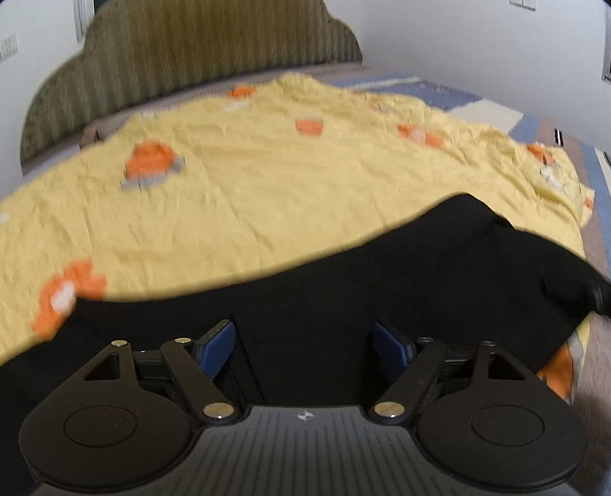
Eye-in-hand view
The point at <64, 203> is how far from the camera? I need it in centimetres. About 32.1 cm.
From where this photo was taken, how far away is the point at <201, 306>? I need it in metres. Close to 0.176 m.
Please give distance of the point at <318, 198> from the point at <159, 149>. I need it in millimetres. 307 mm
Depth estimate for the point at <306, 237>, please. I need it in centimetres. Estimated at 25.3 cm.
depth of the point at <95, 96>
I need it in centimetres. It's 82.2 cm away.
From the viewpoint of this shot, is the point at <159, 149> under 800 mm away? yes
